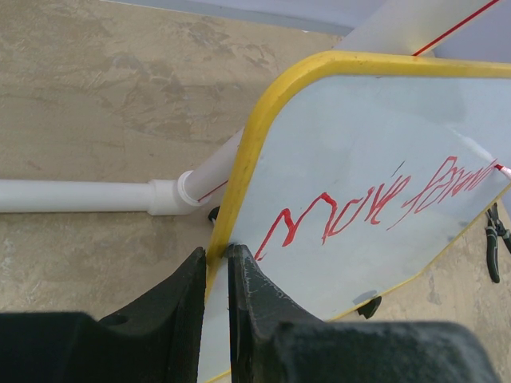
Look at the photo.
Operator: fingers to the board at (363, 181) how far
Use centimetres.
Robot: 7.9 cm.
